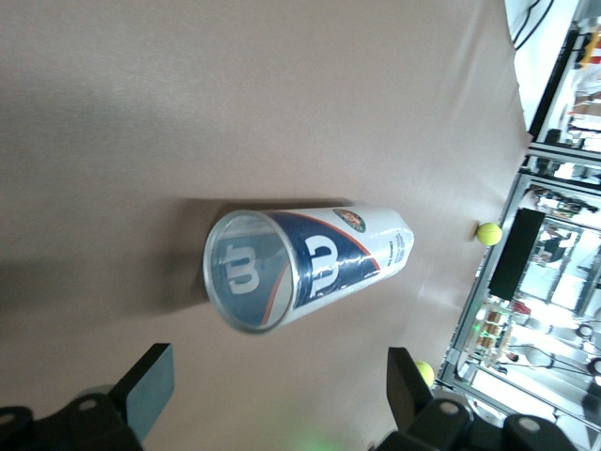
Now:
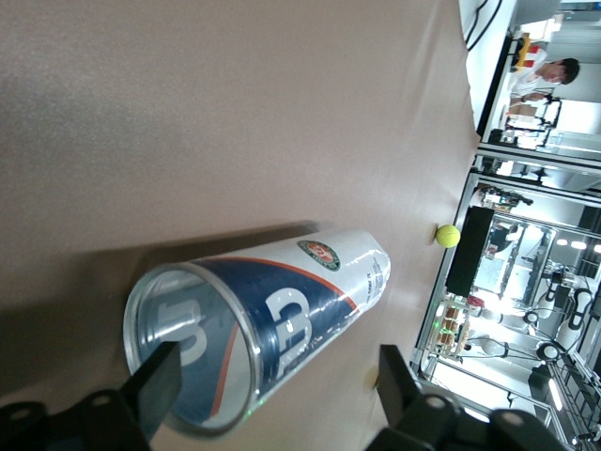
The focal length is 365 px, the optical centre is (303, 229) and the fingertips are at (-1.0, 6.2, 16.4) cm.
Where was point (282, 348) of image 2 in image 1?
[314, 276]
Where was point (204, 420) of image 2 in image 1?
[255, 326]
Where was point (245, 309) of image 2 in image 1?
[292, 245]
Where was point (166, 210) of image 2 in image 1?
[238, 176]
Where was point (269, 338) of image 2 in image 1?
[306, 267]
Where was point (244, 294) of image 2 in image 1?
[292, 235]
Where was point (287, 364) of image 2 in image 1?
[318, 289]
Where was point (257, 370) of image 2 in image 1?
[296, 288]
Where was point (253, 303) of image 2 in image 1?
[297, 241]
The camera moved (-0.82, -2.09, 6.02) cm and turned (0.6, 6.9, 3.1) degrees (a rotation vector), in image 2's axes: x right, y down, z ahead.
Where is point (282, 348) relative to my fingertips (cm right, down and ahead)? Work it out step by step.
In image 1: (314, 276)
Lens distortion: small
Without the rotation = (314, 276) rotated by (-0.6, -6.9, -3.1) degrees = (273, 281)
Disparity in y = 281 - 348 = -67 px
Pixels from centre = 281 - 229 = 52 px
Depth = (focal length · move down - pixels from centre · move ahead) / disparity = (365 · (-2.09) - 52 · 6.02) / (-67) = (-762.85 - 313.04) / (-67) = -1075.89 / (-67) = 16.1 cm
Right of the camera = (x - centre x) · depth / focal length = (282 - 303) · 16.1 / 365 = -0.9 cm
Down from the camera = (y - centre y) · depth / focal length = (348 - 229) · 16.1 / 365 = 5.2 cm
Offset = (right, down, depth) - fingertips = (-0.9, 5.2, 16.1) - (-1.0, 6.2, 16.4) = (0.1, -1.0, -0.3) cm
Between the fingers? yes
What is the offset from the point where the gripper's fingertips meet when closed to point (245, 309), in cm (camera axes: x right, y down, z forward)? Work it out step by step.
In image 1: (292, 245)
Lens distortion: small
Without the rotation = (292, 245) rotated by (-0.6, -6.9, -3.1) degrees = (249, 251)
Disparity in y = 251 - 309 = -58 px
Pixels from centre = 251 - 229 = 22 px
Depth = (focal length · move down - pixels from centre · move ahead) / disparity = (365 · (-2.09) - 22 · 6.02) / (-58) = (-762.85 - 132.44) / (-58) = -895.29 / (-58) = 15.4 cm
Right of the camera = (x - centre x) · depth / focal length = (245 - 303) · 15.4 / 365 = -2.4 cm
Down from the camera = (y - centre y) · depth / focal length = (309 - 229) · 15.4 / 365 = 3.4 cm
Offset = (right, down, depth) - fingertips = (-2.4, 3.4, 15.4) - (-1.0, 6.2, 16.4) = (-1.4, -2.8, -1.0) cm
Between the fingers? no
